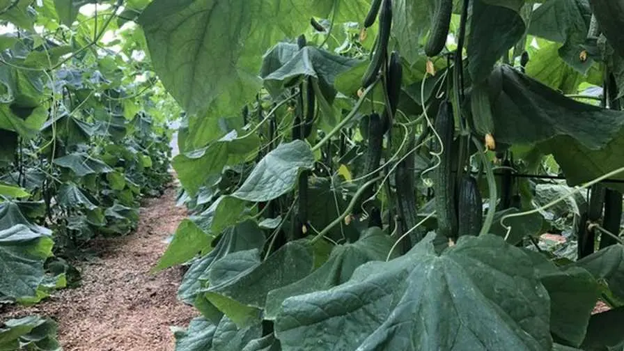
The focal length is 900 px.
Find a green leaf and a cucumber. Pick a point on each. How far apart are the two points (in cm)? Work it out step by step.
Green leaf: at (333, 268), depth: about 120.3 cm
Cucumber: at (444, 173), depth: about 109.1 cm
Gap across the image: about 18.3 cm
Depth gap = 120.3 - 109.1 = 11.2 cm
Total distance = sqrt(gap across the image^2 + depth gap^2) = sqrt(18.3^2 + 11.2^2) = 21.5 cm
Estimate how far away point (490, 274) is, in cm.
96.7
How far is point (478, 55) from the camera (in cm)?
111.0
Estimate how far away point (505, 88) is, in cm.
120.2
